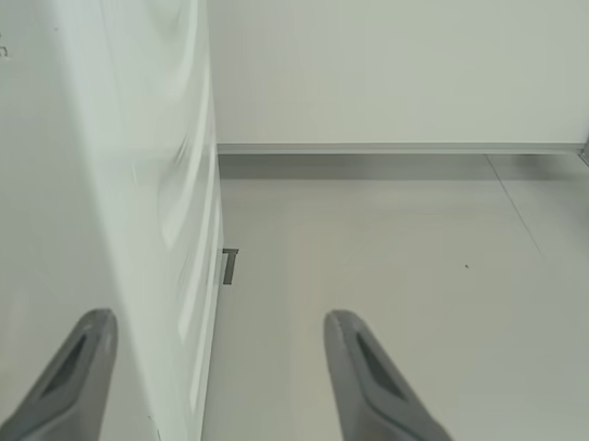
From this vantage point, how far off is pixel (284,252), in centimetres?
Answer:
79.9
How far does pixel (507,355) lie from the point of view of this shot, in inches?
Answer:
25.2
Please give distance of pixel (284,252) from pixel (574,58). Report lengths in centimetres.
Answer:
48.1
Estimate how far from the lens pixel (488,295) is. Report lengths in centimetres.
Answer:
73.0
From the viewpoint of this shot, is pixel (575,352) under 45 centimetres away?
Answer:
nope
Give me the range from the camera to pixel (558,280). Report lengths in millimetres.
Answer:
757
